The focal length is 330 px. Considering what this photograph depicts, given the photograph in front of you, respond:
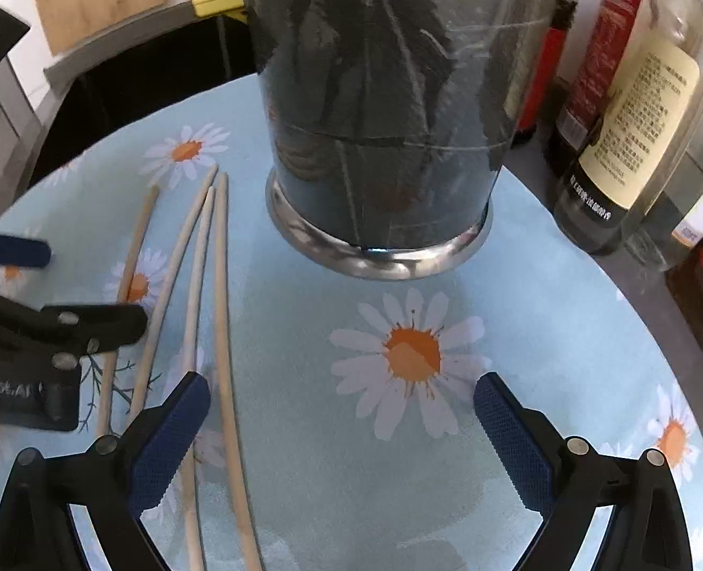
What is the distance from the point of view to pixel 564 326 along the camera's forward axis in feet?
0.421

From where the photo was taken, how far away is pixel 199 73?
0.496 meters

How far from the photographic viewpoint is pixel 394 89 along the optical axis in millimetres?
72

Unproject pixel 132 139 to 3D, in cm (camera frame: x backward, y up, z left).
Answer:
(-19.4, 11.3, 16.8)

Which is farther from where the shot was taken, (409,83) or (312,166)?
(312,166)

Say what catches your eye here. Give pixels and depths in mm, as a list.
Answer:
- holder (382,118): 81 mm

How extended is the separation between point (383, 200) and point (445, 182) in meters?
0.022

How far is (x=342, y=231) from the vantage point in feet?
0.425

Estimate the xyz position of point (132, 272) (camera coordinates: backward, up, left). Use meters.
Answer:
(-0.137, 0.007, 0.109)

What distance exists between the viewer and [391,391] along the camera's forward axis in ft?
0.378

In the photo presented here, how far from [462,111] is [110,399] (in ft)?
0.547

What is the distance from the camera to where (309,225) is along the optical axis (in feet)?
0.455

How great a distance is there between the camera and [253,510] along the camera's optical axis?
0.298 feet

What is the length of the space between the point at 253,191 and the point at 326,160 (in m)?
0.078

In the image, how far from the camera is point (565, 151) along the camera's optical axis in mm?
168

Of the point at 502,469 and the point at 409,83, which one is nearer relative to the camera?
the point at 409,83

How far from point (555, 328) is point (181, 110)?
292mm

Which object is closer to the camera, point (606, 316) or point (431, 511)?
point (431, 511)
